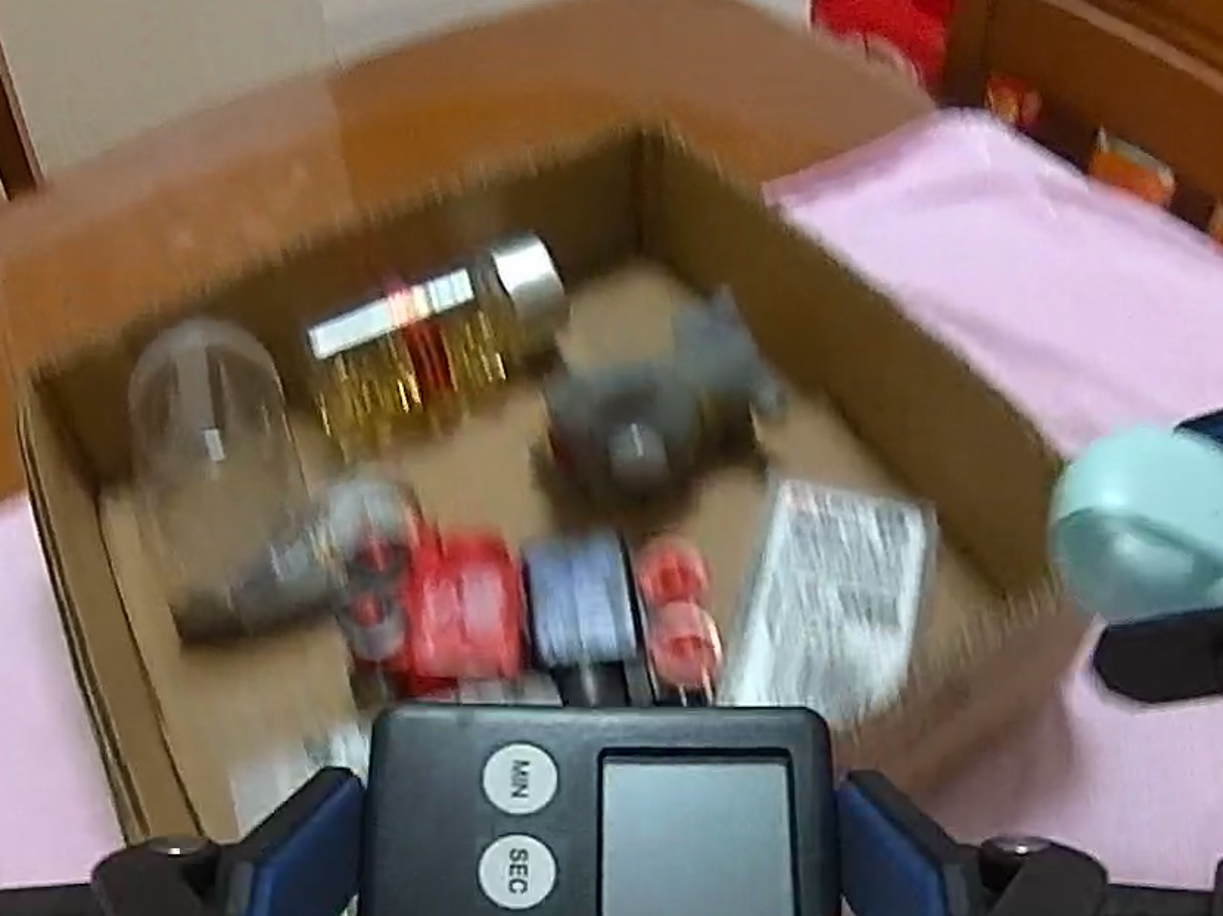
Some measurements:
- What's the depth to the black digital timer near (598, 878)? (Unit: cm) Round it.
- 13 centimetres
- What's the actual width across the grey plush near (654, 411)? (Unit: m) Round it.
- 0.04 metres
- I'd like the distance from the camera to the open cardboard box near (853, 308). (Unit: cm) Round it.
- 34 centimetres
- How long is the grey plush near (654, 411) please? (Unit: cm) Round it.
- 7 centimetres
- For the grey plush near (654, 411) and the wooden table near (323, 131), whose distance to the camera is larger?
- the wooden table
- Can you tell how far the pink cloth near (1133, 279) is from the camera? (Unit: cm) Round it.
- 44 centimetres
